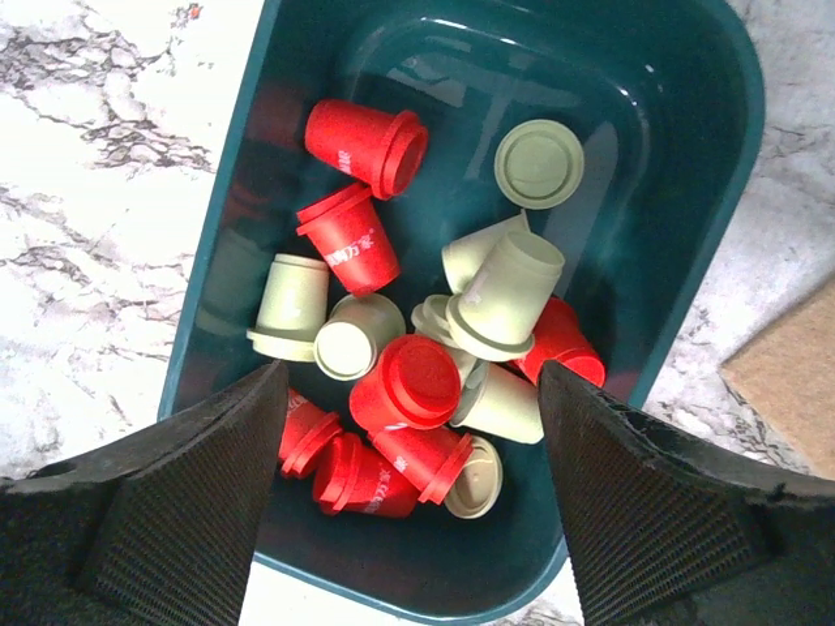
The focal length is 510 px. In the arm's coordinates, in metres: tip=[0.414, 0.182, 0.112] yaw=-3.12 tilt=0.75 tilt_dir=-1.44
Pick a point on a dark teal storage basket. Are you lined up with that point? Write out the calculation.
Dark teal storage basket: pixel (654, 81)
Spot straight below the gripper: (417, 348)
Gap right in the image ≈ 0.090 m
Gap up in the image ≈ 0.103 m
Image right, in the arm's axes = (cos(yaw), sin(yaw)) = (cos(-3.12), sin(-3.12)) = (-1.000, -0.022)
Image up, in the arm's axes = (-sin(yaw), cos(yaw)) = (0.022, -1.000)
Move = gap right * image right + gap up * image up = 0.090 * (-1.000, -0.022) + 0.103 * (0.022, -1.000) = (-0.088, -0.105) m
Goal = tip + move = (0.414, 0.182) + (-0.088, -0.105) = (0.326, 0.077) m
Length of the move = sqrt((-0.088)^2 + (-0.105)^2) = 0.137 m
Lined up (within 0.02 m)? 0.137 >= 0.02, so no
